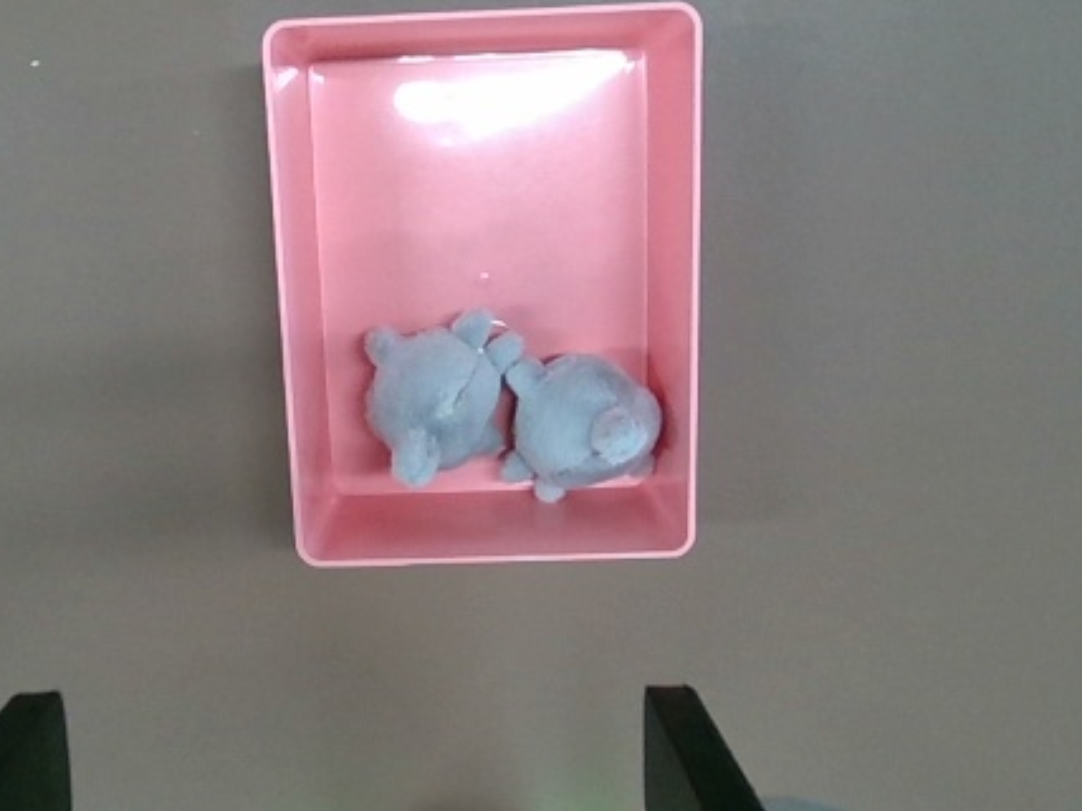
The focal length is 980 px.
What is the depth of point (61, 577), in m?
0.71
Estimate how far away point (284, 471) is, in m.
0.69
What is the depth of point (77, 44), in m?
0.64
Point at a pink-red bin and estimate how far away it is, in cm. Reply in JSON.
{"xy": [479, 544], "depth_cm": 61.1}
